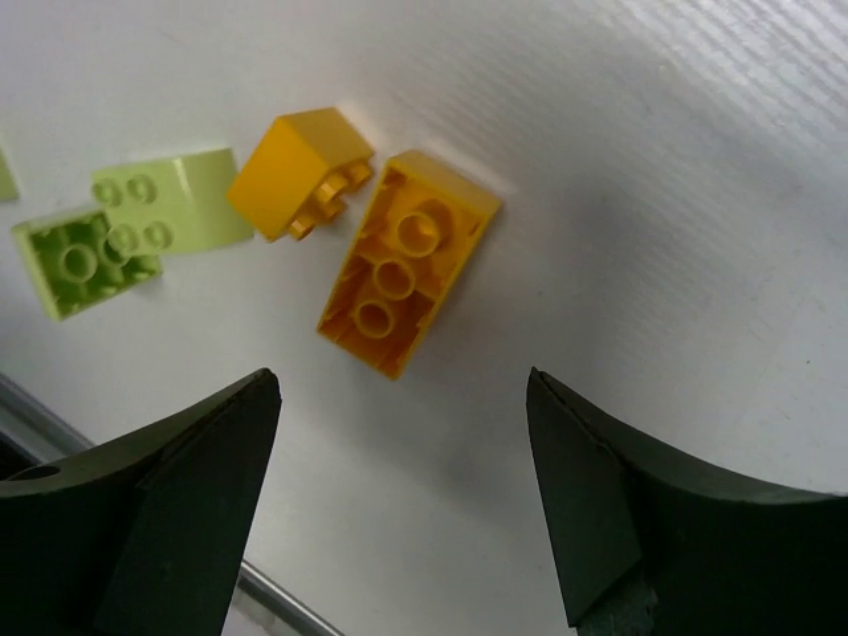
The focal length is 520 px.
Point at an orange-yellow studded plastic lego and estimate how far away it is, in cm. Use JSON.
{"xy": [425, 221], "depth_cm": 14.4}
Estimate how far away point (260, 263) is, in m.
0.195
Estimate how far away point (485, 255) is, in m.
0.164
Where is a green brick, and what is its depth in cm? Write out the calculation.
Location: (77, 272)
Endpoints: (69, 213), (108, 299)
Apparent size = sqrt((108 - 69)^2 + (299 - 213)^2) = 94 px
Actual size: about 3.3 cm
Depth = focal length * actual size / apparent size = 520 * 3.3 / 94 = 18.3 cm
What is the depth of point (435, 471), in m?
0.211
